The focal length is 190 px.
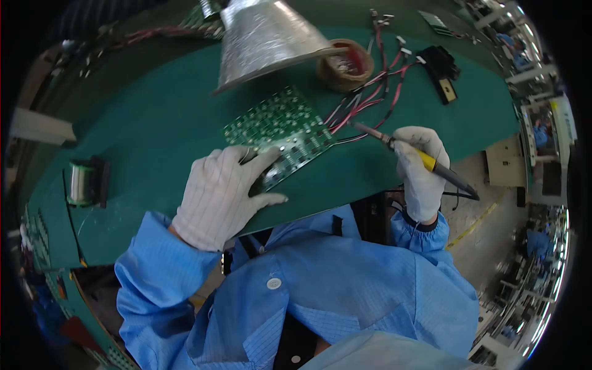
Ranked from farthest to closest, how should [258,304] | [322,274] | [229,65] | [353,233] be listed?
[353,233]
[322,274]
[258,304]
[229,65]

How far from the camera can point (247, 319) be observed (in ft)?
0.591

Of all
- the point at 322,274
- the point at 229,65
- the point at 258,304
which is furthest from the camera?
the point at 322,274

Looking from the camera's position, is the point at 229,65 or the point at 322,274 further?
the point at 322,274

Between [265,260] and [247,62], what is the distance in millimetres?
274

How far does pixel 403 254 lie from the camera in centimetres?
21.8

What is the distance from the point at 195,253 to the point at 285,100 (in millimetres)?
250

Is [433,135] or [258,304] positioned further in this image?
[258,304]

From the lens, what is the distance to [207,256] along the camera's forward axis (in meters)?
0.194

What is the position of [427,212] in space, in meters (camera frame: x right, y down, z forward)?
(0.183, 0.035, 0.208)

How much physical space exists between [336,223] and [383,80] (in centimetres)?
34.2

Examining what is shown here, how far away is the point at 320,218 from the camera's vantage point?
1.495ft

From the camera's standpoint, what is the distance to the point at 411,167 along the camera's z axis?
0.180m

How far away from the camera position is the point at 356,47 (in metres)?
0.245

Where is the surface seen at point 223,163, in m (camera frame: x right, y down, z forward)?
(-0.078, -0.026, 0.202)

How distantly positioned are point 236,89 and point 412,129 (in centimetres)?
26.2

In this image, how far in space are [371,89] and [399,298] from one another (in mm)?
337

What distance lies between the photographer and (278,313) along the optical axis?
16.7 centimetres

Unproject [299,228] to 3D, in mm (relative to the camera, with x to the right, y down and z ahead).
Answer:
(15, 98, 438)

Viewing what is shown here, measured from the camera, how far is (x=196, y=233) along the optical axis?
190 mm

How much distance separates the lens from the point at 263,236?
435 millimetres

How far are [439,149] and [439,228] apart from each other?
0.158 metres
